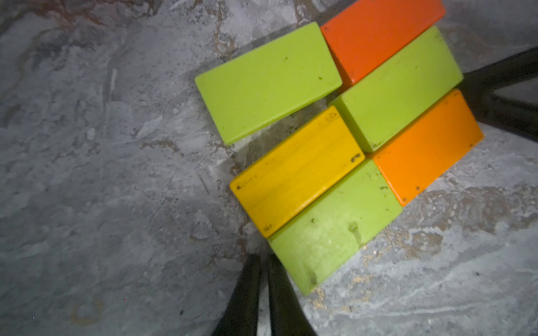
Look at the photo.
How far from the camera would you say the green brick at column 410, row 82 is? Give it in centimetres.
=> Close to 9.2 centimeters.
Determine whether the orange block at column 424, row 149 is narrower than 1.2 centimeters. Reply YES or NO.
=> NO
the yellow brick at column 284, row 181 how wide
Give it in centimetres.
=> It measures about 2.9 centimeters.
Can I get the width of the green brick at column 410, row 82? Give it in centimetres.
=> Close to 3.0 centimeters.
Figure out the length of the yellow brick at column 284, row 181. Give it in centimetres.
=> Probably 5.9 centimeters.
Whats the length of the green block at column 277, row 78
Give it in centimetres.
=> 6.0 centimeters or so.
